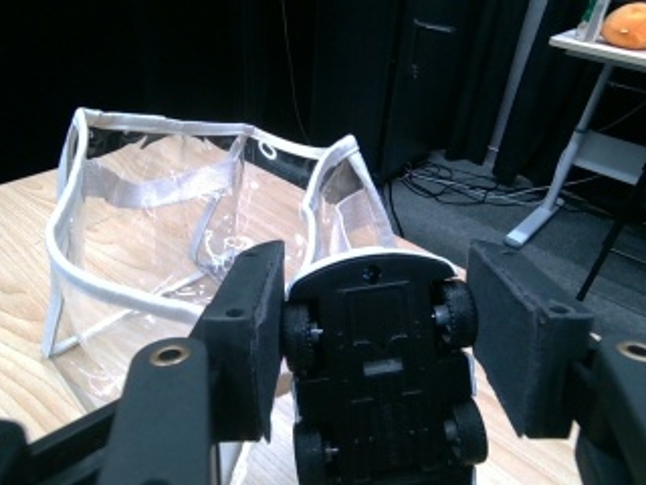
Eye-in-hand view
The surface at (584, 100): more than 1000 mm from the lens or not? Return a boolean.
True
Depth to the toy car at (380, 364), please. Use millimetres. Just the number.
92
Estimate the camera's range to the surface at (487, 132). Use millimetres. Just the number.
2097
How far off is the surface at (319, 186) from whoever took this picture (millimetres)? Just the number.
239
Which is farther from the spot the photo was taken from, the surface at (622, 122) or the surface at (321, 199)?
surface at (622, 122)
